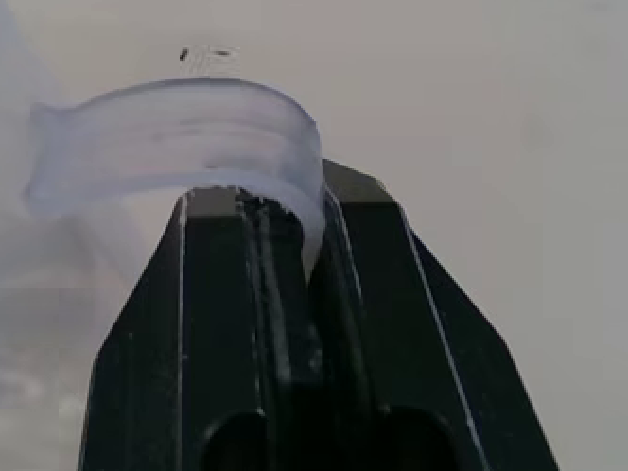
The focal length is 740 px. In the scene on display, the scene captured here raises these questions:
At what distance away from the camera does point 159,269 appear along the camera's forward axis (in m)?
0.07

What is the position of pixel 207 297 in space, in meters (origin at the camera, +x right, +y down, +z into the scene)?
(-0.009, 0.005, 0.065)

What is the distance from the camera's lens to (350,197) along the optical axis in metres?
0.08

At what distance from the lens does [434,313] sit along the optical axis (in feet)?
0.22

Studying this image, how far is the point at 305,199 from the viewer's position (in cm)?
7.6

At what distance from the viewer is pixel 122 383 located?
6.2cm

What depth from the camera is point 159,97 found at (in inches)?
3.32

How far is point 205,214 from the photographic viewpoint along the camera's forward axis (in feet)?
0.24

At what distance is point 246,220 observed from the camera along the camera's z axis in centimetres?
7.3

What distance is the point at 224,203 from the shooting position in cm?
7.5
